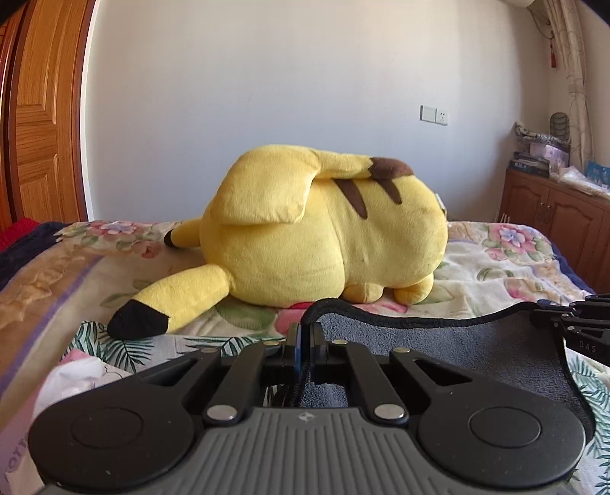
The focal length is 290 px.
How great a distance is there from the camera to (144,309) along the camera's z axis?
277 millimetres

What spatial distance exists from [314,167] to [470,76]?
1493 mm

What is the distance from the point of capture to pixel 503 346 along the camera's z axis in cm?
21.0

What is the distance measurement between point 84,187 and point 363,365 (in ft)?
5.67

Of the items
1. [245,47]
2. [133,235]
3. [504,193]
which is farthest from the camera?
[504,193]

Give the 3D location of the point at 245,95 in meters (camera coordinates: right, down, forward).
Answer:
(-0.294, -0.793, 1.140)

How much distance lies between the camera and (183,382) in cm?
7.0

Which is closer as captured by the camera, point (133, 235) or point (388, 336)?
point (388, 336)

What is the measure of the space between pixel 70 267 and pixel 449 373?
555 mm

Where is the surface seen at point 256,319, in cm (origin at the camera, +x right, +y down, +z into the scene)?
(-6.7, 7.1, 35.6)

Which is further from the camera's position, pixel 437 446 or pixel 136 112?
pixel 136 112

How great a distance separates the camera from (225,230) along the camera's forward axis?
343mm

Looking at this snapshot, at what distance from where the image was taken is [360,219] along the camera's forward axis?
15.32 inches

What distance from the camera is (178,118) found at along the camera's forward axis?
3.763 ft

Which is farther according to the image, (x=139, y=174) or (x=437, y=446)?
(x=139, y=174)

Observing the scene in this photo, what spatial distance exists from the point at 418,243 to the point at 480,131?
140.8cm

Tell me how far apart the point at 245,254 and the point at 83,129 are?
5.038 feet

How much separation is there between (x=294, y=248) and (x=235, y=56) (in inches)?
48.20

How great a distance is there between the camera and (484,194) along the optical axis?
1.43 metres

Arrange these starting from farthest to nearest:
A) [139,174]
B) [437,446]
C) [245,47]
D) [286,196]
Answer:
1. [139,174]
2. [245,47]
3. [286,196]
4. [437,446]

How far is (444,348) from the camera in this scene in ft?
0.69

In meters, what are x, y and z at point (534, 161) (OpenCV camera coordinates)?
(1.284, -0.584, 1.141)

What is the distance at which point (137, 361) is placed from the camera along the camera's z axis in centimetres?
23.7
